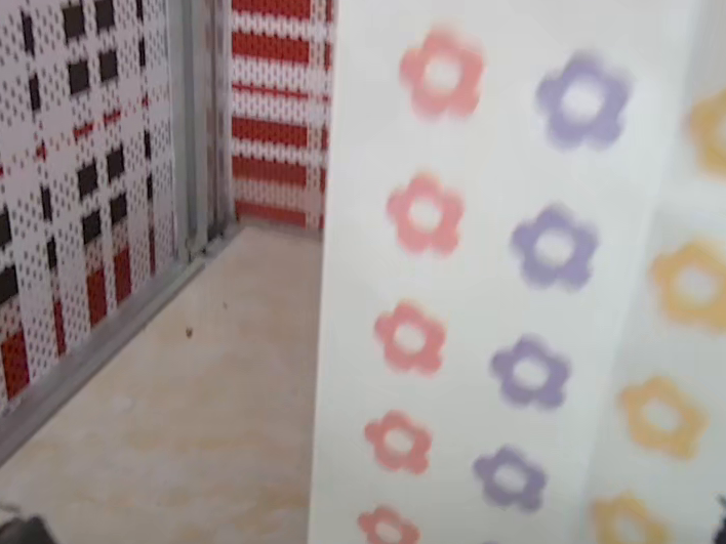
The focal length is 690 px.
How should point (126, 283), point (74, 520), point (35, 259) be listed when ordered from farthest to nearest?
1. point (126, 283)
2. point (35, 259)
3. point (74, 520)

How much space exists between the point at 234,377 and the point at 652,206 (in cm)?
33.7

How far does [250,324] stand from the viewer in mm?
461

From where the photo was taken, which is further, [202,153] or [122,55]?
[202,153]

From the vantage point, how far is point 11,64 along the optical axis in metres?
0.387

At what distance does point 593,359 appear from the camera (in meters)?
0.126

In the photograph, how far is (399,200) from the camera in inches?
4.90

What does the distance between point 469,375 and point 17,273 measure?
38.0 cm

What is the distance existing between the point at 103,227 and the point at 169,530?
0.802 ft

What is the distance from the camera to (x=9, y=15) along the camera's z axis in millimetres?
376

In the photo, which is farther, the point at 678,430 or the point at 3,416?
the point at 3,416

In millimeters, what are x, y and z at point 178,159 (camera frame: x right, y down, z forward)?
(-152, -91, 572)

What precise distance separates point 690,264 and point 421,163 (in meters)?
0.047

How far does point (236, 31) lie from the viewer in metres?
0.543

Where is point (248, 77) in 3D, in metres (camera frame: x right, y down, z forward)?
(-0.094, -0.153, 0.560)

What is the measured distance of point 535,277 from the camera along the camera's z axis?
0.122 meters

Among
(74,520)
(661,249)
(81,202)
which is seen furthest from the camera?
(81,202)

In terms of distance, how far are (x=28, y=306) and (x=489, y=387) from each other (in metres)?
0.397

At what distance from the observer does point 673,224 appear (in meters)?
0.111

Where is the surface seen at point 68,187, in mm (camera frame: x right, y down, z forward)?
(-194, -55, 459)

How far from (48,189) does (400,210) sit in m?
0.381

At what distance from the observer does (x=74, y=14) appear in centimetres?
42.2

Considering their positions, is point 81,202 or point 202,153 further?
point 202,153
